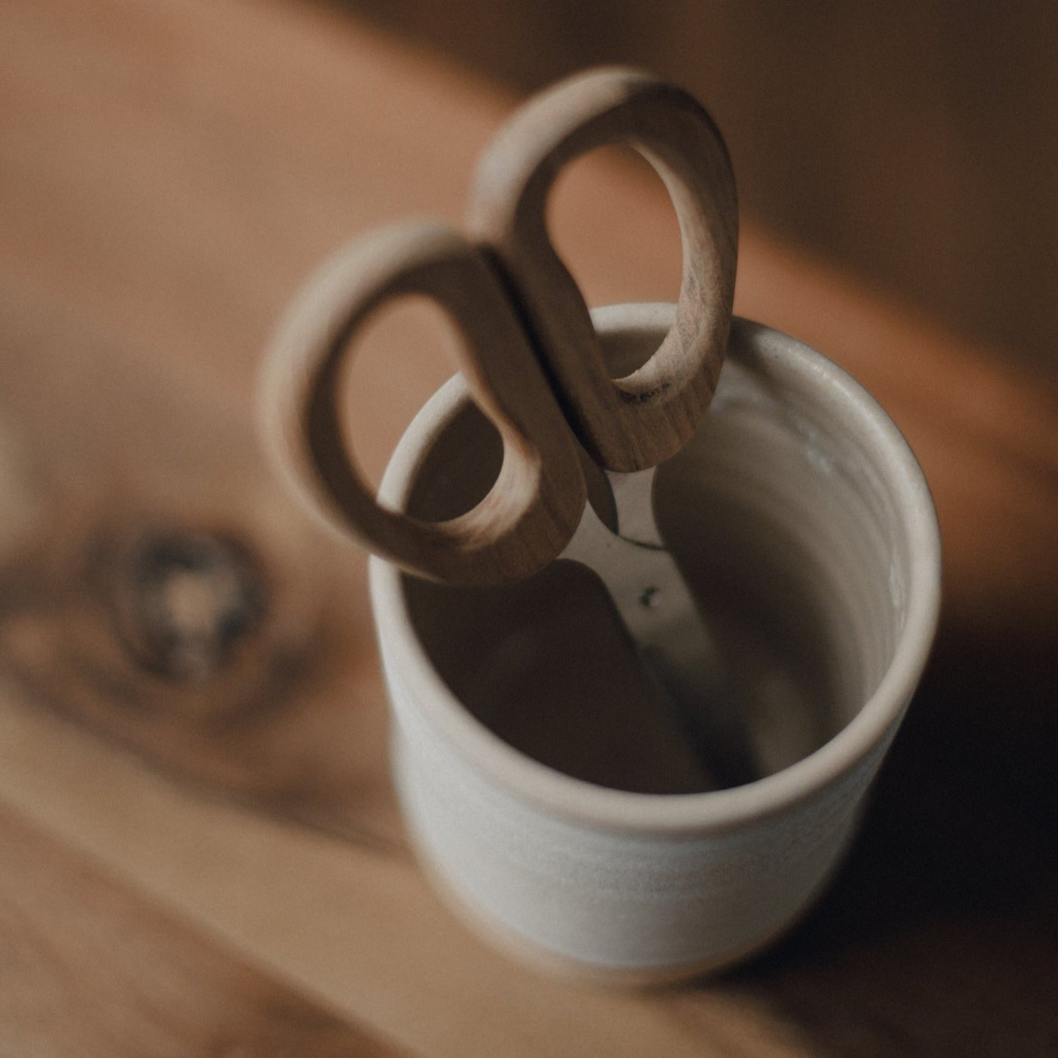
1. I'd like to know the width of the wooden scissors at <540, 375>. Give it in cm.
6.6 centimetres.
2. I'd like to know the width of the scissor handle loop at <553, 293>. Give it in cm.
3.4 centimetres.
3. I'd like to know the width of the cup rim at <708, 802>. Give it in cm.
8.3 centimetres.
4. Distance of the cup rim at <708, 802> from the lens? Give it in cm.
27.4 centimetres.
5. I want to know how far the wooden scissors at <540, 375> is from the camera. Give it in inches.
10.6 inches.
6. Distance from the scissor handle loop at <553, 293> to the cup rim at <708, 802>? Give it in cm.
7.8 centimetres.
